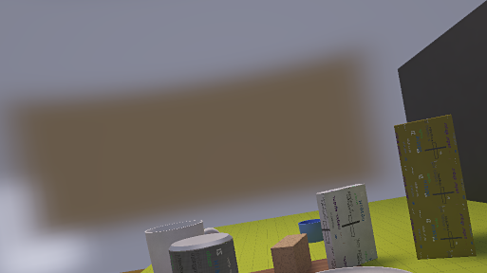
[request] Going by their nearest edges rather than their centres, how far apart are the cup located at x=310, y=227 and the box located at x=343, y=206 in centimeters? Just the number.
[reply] 20.2
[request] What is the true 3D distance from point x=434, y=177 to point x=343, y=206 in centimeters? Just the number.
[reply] 14.0
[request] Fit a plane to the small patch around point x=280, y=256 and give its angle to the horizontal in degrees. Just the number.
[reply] 90
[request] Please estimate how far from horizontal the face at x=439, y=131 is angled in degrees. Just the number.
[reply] 90
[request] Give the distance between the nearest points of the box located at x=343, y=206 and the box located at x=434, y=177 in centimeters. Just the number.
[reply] 6.0
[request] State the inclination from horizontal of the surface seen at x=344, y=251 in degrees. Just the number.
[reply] 90
